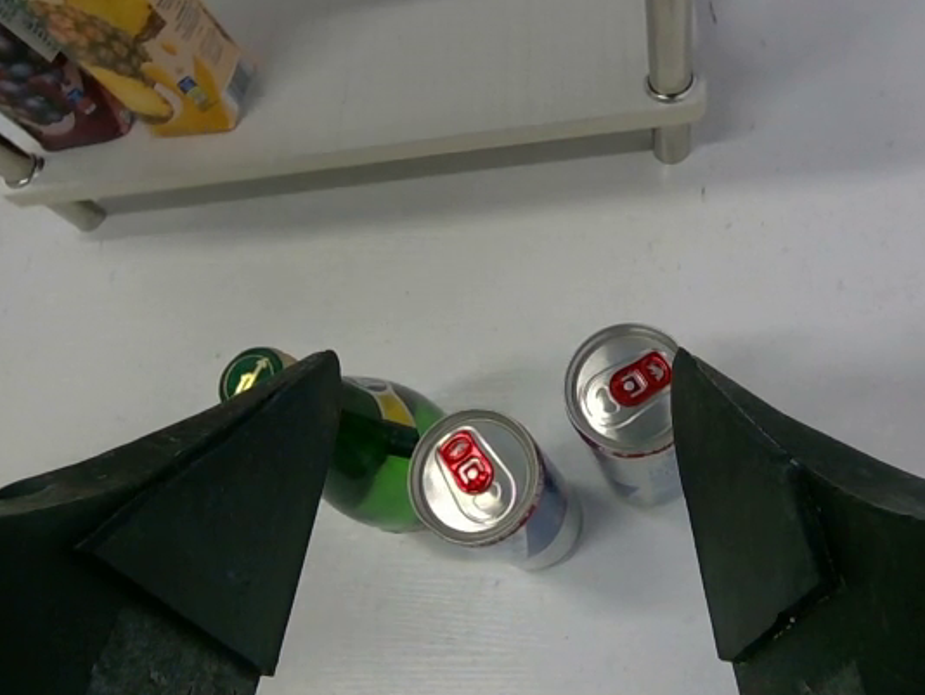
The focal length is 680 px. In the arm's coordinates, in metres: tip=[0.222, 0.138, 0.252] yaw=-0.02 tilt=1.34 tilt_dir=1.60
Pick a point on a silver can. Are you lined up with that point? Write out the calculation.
Silver can: at (487, 491)
Spot straight below the gripper: (624, 520)
Offset right in the image: about -0.038 m
Offset up in the image: about -0.005 m (measured parallel to the ground, though from here the point appears above the landing spot)
Image right, in the arm's axes = (cos(yaw), sin(yaw)) = (cos(-0.02), sin(-0.02)) = (1.000, -0.020)
Image up, in the arm's axes = (-sin(yaw), cos(yaw)) = (0.020, 1.000)
Move = offset right * image right + offset up * image up = -0.038 * (1.000, -0.020) + (-0.005) * (0.020, 1.000) = (-0.038, -0.004) m
New position = tip + move = (0.222, 0.138) + (-0.038, -0.004) = (0.184, 0.134) m
Length of the move = sqrt((-0.038)^2 + (-0.004)^2) = 0.038 m
Lined up (within 0.02 m)? 0.038 >= 0.02, so no
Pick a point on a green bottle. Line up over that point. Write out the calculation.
Green bottle: at (387, 416)
Spot straight below the gripper: (624, 520)
Offset right in the image: about -0.088 m
Offset up in the image: about 0.030 m
Image right, in the arm's axes = (cos(yaw), sin(yaw)) = (cos(-0.02), sin(-0.02)) = (1.000, -0.020)
Image up, in the arm's axes = (-sin(yaw), cos(yaw)) = (0.020, 1.000)
Move = offset right * image right + offset up * image up = -0.088 * (1.000, -0.020) + 0.030 * (0.020, 1.000) = (-0.087, 0.032) m
New position = tip + move = (0.222, 0.138) + (-0.087, 0.032) = (0.135, 0.170) m
Length of the move = sqrt((-0.087)^2 + 0.032^2) = 0.093 m
Lined up before moving (within 0.02 m)? 0.093 >= 0.02, so no
